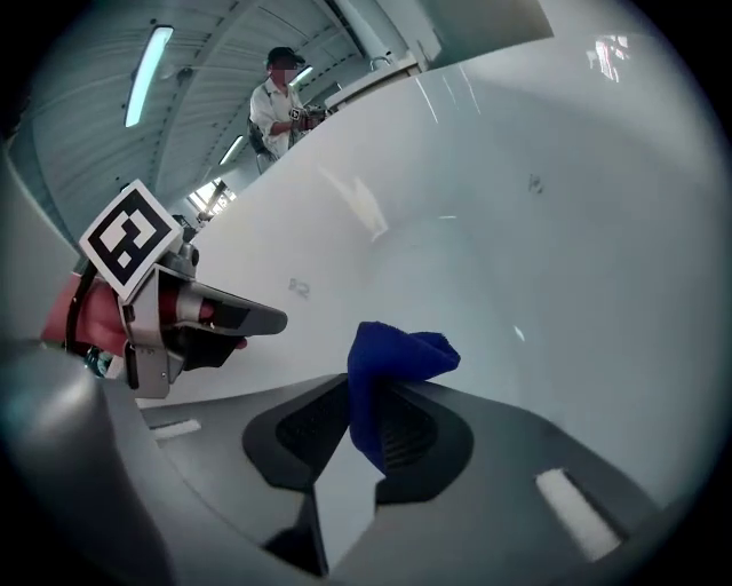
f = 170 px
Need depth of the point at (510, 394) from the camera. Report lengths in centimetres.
20.7 centimetres
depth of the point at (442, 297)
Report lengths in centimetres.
40.6 centimetres
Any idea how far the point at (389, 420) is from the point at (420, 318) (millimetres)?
349 millimetres
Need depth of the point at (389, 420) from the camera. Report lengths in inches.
3.2 inches
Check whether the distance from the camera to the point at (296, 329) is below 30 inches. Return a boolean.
True
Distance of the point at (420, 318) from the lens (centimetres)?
40.9 centimetres
